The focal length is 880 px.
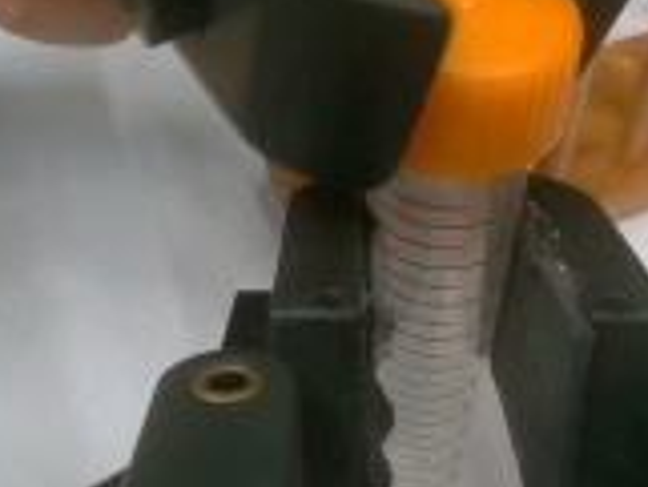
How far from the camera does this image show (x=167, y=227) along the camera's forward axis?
0.953 feet

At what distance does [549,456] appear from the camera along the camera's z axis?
0.081 metres

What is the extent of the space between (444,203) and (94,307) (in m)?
0.212

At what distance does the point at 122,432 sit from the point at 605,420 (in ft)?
0.611

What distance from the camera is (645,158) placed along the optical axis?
27.8cm

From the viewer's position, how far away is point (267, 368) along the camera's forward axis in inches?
2.83

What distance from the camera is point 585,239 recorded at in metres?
0.085

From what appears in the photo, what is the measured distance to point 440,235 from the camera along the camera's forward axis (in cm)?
7.9

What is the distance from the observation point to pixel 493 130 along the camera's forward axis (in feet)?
0.210

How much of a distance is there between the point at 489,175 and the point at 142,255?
0.739 feet

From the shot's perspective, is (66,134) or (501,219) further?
(66,134)

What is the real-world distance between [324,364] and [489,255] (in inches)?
0.78

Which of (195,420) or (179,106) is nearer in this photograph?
(195,420)

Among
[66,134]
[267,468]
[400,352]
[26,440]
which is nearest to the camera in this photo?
[267,468]

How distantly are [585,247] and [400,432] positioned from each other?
1.27 inches

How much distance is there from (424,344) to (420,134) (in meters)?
0.030

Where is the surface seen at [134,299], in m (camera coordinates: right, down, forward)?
(-0.058, 0.017, 0.271)

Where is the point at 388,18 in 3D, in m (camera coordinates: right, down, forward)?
(0.005, -0.016, 0.061)

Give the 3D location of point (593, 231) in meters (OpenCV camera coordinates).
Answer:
(0.027, -0.001, 0.086)

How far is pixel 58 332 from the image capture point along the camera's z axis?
265 mm

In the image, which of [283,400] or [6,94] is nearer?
[283,400]

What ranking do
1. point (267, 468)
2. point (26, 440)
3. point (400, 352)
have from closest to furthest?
point (267, 468)
point (400, 352)
point (26, 440)

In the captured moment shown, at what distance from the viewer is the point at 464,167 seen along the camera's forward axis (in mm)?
67
